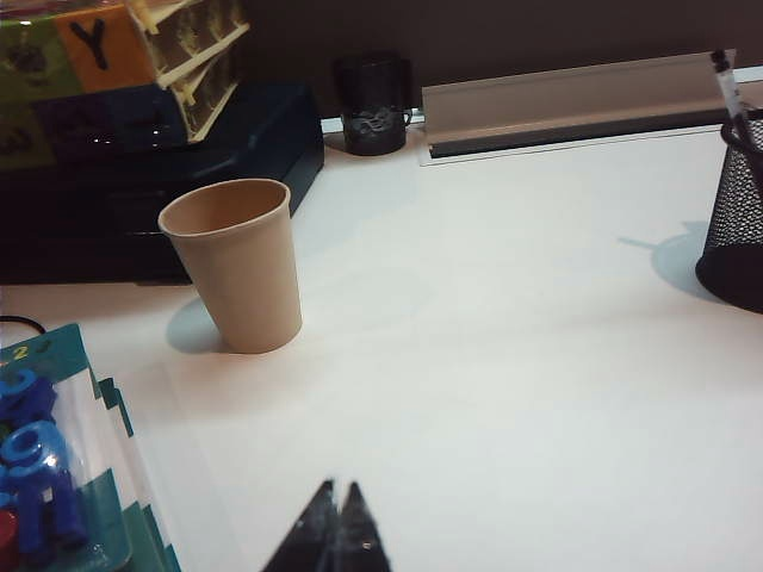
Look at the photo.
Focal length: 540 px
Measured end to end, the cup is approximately 10.8 cm.
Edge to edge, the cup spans 6.1 cm.
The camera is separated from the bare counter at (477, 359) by 32.0 cm.
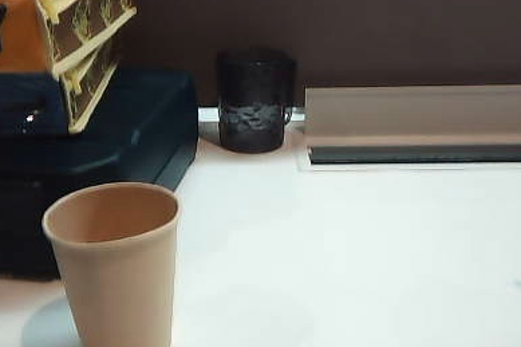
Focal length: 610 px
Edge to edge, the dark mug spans 8.4 cm.
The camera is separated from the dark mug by 64.1 cm.
